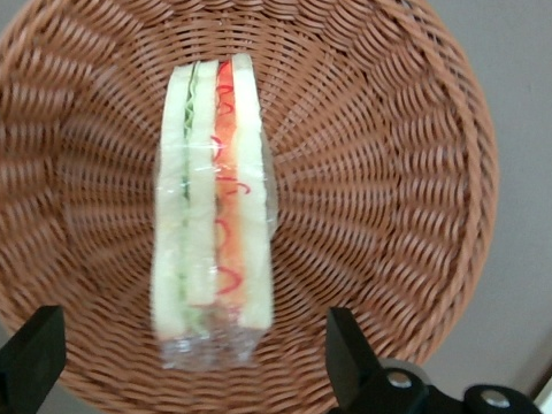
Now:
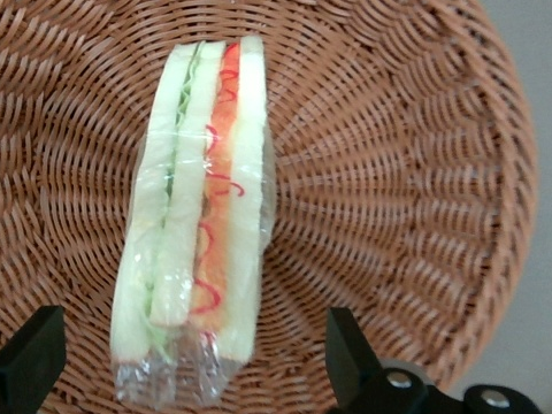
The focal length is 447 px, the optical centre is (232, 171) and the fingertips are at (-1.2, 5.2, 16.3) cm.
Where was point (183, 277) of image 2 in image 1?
[208, 264]
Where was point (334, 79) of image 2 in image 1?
[316, 84]
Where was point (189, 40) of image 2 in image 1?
[185, 61]
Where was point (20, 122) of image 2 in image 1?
[41, 148]
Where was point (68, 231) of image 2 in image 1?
[92, 241]
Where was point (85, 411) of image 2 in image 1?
[125, 397]
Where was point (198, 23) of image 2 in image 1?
[192, 45]
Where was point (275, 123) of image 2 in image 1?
[269, 127]
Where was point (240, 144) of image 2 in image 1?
[242, 149]
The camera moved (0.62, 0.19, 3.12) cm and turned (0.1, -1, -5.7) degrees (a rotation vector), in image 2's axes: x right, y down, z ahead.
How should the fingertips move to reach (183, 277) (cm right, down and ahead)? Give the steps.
Match in image 1: (208, 264)
Lens distortion: small
Corrected for the turn = (208, 264) rotated by (-0.1, 1, 5.7) degrees = (207, 262)
Shift in x = 207 - 183 = 24 px
Pixels from centre = 207 - 232 = -25 px
Depth = (focal length × move right - pixels from centre × move ahead) / shift = (447 × 0.62 - (-25) × 3.12) / 24 = (277.14 - (-78)) / 24 = 355.14 / 24 = 14.8 cm
Right of the camera = (x - centre x) × depth / focal length = (183 - 232) × 14.8 / 447 = -1.6 cm
Down from the camera = (y - centre y) × depth / focal length = (277 - 171) × 14.8 / 447 = 3.5 cm
From the fingertips = (right, down, depth) - fingertips = (-1.6, 3.5, 14.8) - (-1.2, 5.2, 16.3) = (-0.4, -1.7, -1.5) cm
Would closing now pinch that exact spot? no
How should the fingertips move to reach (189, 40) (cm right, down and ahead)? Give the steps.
Match in image 1: (185, 61)
Lens distortion: small
Corrected for the turn = (185, 61) rotated by (-0.1, 1, 5.7) degrees = (204, 58)
Shift in y = 58 - 40 = 18 px
Pixels from centre = 58 - 171 = -113 px
Depth = (focal length × move down - pixels from centre × move ahead) / shift = (447 × 0.19 - (-113) × 3.12) / 18 = (84.93 - (-352.56)) / 18 = 437.49 / 18 = 24.3 cm
Right of the camera = (x - centre x) × depth / focal length = (189 - 232) × 24.3 / 447 = -2.3 cm
Down from the camera = (y - centre y) × depth / focal length = (40 - 171) × 24.3 / 447 = -7.1 cm
From the fingertips = (right, down, depth) - fingertips = (-2.3, -7.1, 24.3) - (-1.2, 5.2, 16.3) = (-1.1, -12.3, 8.0) cm
Would closing now pinch that exact spot? no
